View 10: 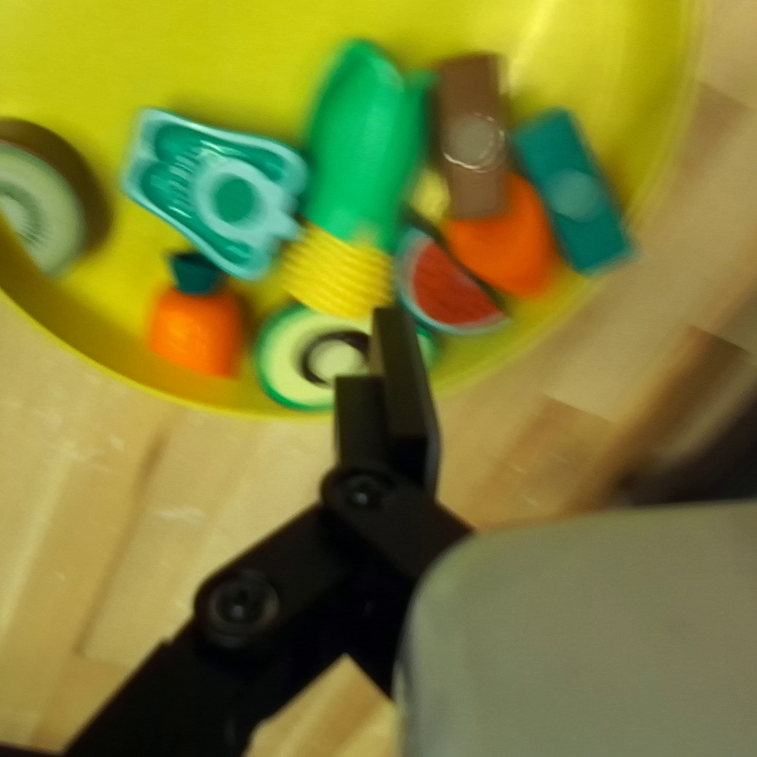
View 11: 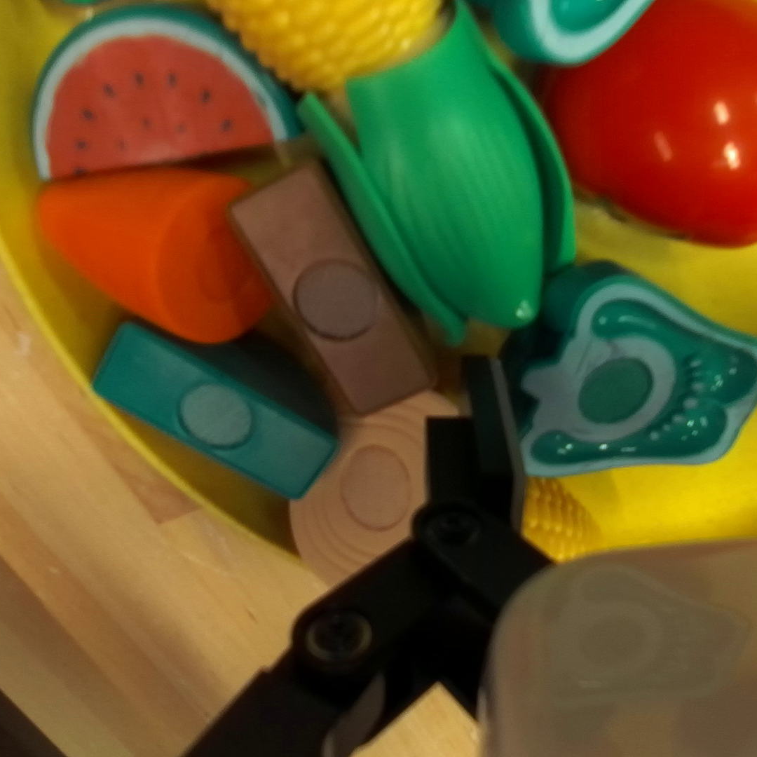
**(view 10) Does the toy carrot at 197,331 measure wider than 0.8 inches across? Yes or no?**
yes

